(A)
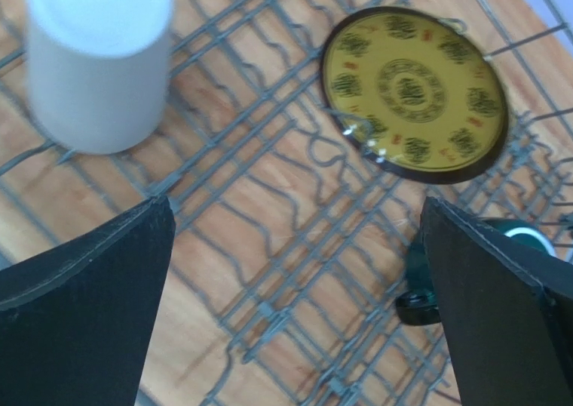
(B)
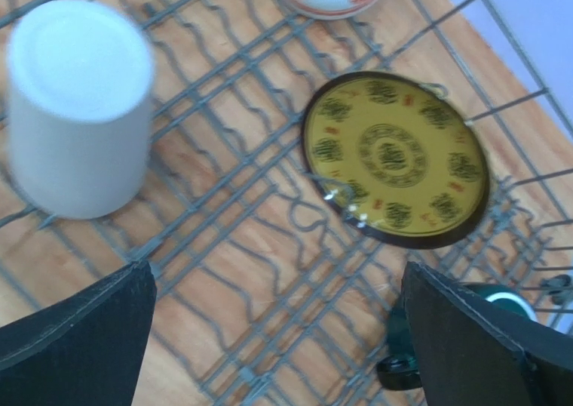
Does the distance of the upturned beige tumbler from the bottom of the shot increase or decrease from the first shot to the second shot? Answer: decrease
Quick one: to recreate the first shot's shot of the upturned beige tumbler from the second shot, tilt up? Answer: no
